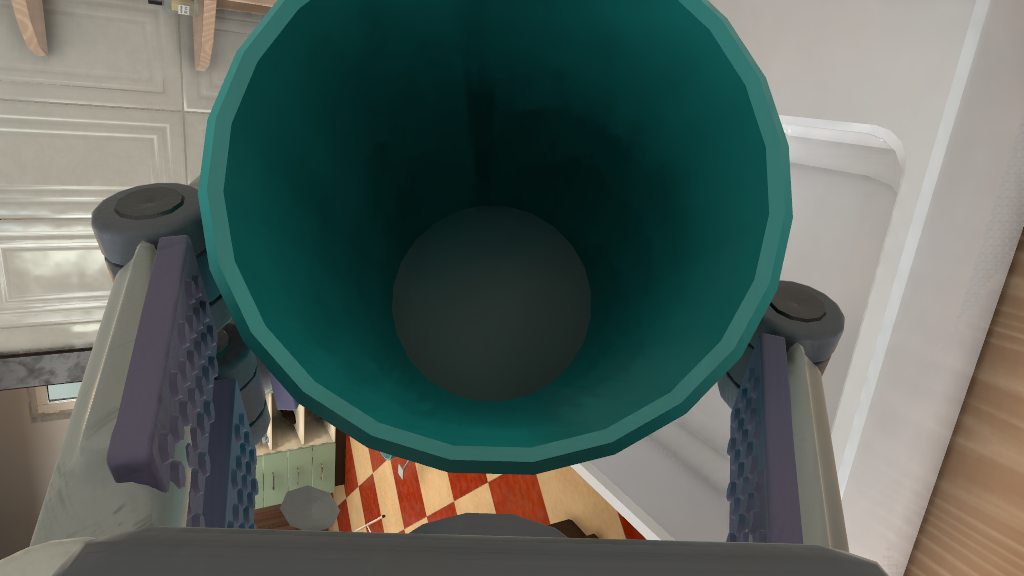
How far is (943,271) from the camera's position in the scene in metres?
0.390

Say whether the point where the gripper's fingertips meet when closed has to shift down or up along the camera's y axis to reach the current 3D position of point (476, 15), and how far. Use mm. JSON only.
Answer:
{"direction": "up", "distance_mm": 31}

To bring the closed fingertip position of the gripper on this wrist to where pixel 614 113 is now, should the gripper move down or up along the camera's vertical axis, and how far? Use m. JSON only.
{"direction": "up", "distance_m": 0.019}

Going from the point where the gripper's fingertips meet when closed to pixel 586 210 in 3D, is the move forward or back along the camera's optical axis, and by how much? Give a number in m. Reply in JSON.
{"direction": "forward", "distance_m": 0.022}

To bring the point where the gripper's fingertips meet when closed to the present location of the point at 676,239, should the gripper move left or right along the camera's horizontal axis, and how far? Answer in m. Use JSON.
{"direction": "right", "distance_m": 0.032}

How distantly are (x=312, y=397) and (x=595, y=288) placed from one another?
0.108 m

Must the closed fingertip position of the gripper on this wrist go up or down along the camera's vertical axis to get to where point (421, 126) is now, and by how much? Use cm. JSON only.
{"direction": "up", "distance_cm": 2.0}

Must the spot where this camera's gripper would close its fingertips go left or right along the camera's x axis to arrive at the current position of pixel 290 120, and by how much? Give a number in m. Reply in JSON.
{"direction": "left", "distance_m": 0.029}

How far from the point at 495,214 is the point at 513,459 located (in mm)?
113

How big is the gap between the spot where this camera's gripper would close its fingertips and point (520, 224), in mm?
46

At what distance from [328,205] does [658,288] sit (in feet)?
0.204

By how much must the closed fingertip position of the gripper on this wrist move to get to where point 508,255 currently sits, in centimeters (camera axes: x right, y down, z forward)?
(0.2, 0.3, 4.3)

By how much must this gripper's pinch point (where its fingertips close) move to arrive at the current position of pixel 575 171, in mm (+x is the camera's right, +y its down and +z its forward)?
(18, -14, 11)

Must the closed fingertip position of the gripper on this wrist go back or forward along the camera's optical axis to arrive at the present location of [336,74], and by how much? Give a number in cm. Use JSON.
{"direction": "back", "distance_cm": 3.4}

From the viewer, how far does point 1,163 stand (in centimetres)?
112.1

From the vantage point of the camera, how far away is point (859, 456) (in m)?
0.410

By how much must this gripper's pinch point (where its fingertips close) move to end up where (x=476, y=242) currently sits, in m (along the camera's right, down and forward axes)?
(-0.006, 0.000, 0.044)

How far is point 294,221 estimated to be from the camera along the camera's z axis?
101mm

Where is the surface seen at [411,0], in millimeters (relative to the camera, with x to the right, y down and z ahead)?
(-15, -43, 95)

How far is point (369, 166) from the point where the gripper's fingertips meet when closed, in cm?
2.8
